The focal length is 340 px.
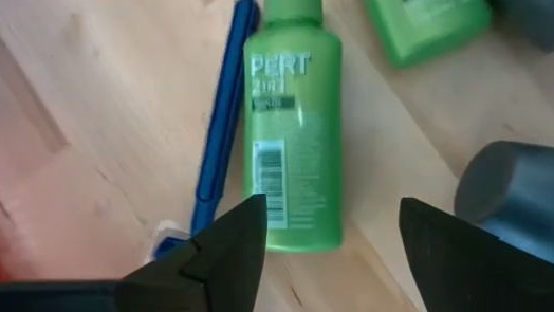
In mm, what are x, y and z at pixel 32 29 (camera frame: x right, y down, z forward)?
(-114, -59, 167)

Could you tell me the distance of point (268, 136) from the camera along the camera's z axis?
0.119m

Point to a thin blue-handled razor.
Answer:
[218, 127]

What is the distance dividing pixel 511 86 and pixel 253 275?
12.2cm

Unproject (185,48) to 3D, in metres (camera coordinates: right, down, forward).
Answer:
(-0.040, -0.048, 0.153)

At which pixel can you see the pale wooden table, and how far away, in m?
(79, 84), 0.162 m

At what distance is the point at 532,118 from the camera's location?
12.7 centimetres

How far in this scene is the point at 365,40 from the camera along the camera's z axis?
0.456 ft

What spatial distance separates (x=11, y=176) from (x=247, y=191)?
12.2cm

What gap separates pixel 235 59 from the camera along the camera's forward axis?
14.0 cm

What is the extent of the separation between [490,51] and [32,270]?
0.222 metres

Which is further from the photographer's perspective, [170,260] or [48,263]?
[48,263]

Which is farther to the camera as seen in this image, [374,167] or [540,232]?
[374,167]

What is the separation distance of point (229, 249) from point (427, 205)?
0.057m

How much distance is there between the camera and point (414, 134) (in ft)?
0.443

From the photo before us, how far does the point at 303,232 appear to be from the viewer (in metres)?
0.117

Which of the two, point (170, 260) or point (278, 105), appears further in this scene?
point (278, 105)

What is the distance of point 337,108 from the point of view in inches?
4.75

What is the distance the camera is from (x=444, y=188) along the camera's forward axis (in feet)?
0.437
